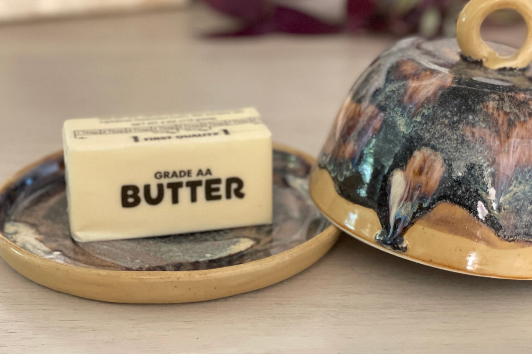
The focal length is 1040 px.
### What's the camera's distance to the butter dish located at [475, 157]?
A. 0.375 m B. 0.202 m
A.

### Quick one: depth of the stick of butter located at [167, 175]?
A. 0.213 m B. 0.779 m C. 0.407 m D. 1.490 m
C.

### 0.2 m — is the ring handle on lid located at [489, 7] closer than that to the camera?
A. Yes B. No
B.

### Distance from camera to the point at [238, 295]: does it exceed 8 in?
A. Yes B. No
A.

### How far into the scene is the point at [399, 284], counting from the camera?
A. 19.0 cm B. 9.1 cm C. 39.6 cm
C.

